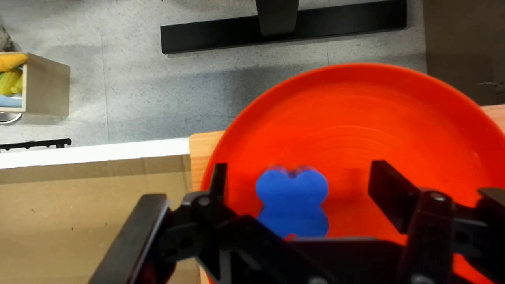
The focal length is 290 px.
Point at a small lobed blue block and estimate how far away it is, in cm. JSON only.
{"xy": [292, 191], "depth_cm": 17.4}
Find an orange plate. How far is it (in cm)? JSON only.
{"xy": [351, 114], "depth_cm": 18.6}
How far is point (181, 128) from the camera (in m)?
0.842
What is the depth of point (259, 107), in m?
0.180
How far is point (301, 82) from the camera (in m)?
0.175
